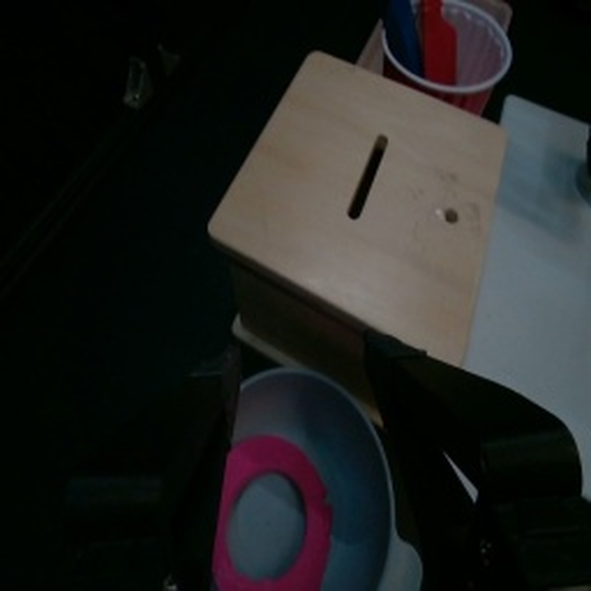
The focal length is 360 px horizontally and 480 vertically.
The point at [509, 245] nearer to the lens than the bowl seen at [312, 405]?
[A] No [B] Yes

A

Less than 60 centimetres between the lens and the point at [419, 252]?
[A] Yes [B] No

A

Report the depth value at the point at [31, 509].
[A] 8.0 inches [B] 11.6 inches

B

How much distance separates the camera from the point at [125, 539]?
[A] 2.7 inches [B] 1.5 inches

A

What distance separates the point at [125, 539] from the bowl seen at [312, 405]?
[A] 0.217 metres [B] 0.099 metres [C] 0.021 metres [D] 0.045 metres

A

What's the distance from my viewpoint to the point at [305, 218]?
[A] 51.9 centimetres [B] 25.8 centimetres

B

